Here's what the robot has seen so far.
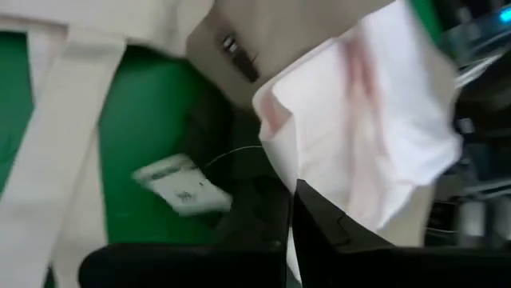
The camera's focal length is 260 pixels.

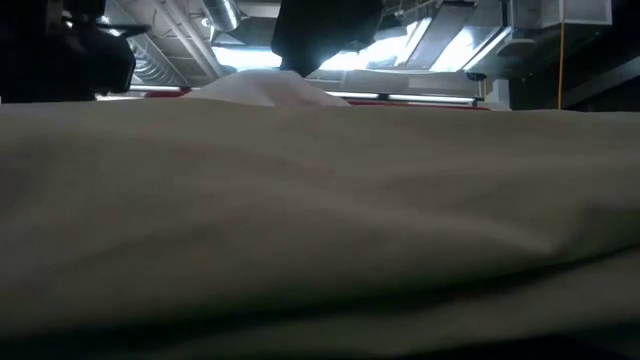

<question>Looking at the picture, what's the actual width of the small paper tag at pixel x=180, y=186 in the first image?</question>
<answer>2.8 cm.</answer>
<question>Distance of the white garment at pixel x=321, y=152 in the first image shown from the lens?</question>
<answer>14.8 cm.</answer>
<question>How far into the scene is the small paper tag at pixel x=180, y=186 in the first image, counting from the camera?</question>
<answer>15.6 cm.</answer>
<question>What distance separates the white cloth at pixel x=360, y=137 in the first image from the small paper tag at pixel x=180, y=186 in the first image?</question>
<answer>11.7 cm.</answer>
